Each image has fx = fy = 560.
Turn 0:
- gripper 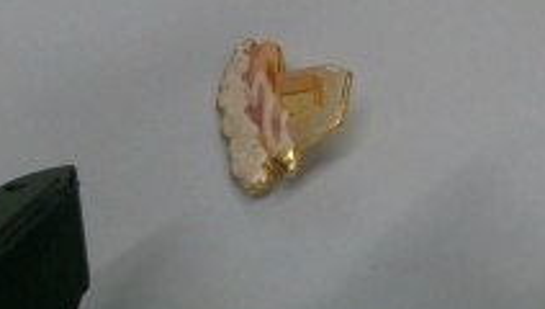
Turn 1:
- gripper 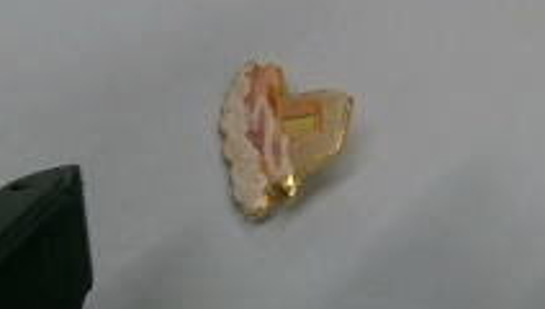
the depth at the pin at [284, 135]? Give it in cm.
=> roughly 12.5 cm
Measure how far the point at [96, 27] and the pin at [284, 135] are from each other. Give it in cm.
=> roughly 6.5 cm
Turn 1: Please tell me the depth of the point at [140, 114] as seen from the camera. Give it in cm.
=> roughly 13.8 cm
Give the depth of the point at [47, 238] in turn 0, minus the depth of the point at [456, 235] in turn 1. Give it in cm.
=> -4.5 cm
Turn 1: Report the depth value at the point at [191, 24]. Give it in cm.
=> roughly 15.2 cm
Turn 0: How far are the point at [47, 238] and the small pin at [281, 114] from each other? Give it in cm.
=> roughly 6.1 cm
